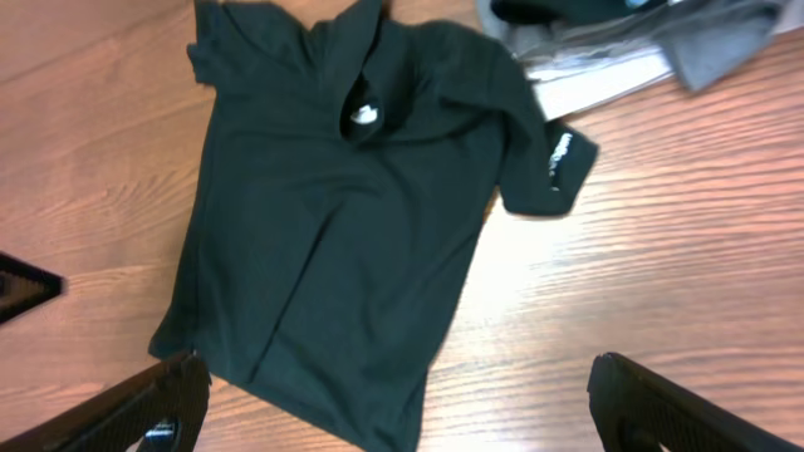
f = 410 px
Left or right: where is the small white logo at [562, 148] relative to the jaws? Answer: Easy: right.
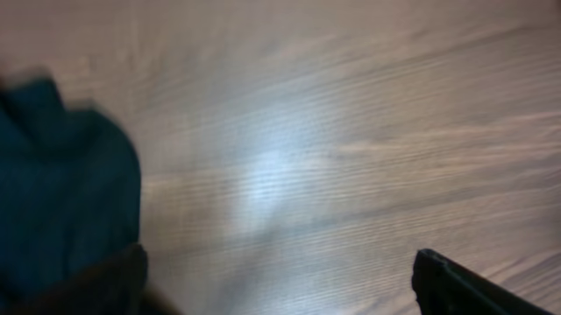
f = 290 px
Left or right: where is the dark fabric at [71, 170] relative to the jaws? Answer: Easy: left.
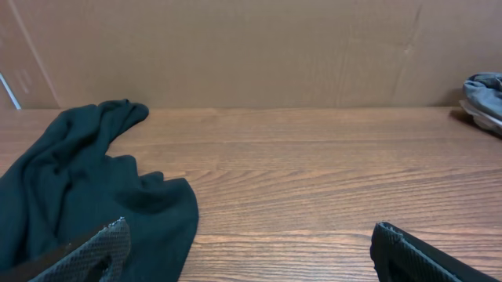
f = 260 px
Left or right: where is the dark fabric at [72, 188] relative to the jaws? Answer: Easy: left.
